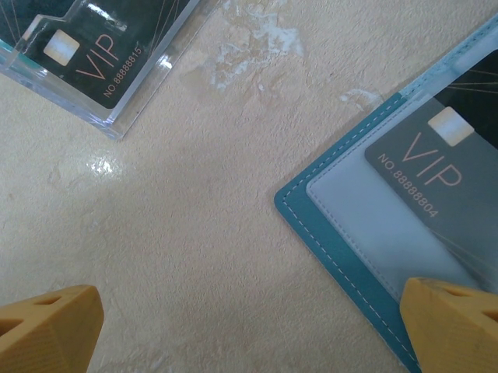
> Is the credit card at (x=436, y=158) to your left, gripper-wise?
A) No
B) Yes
A
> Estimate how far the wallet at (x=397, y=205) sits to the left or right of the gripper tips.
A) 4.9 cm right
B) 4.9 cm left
A
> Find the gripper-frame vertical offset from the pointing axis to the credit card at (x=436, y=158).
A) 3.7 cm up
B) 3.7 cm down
A
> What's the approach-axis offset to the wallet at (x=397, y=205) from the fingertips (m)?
0.017 m
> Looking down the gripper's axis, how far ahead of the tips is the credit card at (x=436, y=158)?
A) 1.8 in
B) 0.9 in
B
